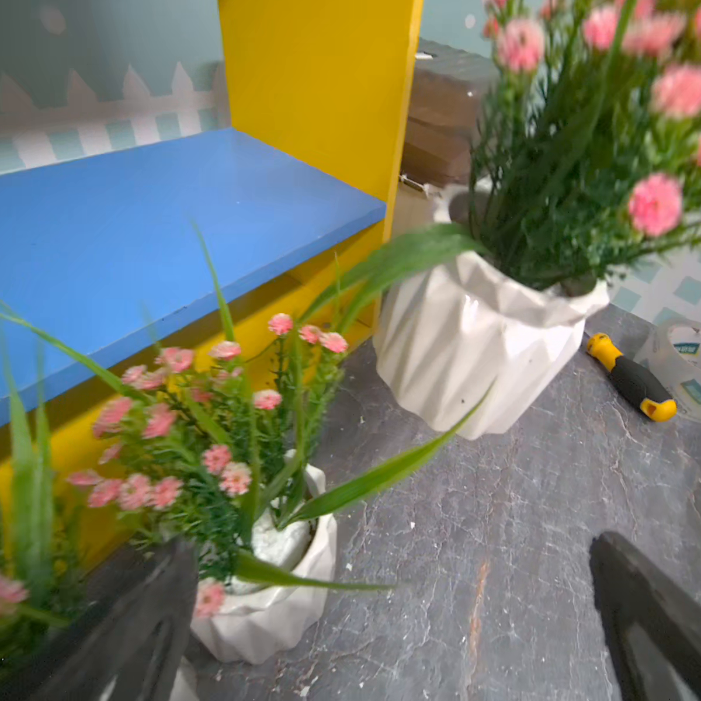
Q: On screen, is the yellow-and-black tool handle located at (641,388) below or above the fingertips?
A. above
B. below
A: A
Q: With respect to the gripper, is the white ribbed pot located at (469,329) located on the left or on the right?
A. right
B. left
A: A
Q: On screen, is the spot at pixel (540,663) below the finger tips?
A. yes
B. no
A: A
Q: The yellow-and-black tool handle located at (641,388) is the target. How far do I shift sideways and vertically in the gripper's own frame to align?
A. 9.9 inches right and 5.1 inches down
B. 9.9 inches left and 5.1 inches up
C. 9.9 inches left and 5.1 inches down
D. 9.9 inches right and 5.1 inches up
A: A
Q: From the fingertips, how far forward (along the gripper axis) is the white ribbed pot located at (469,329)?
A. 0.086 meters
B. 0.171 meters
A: A
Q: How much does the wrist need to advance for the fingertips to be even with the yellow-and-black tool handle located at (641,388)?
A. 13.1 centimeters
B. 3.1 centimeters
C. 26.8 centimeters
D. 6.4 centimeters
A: C
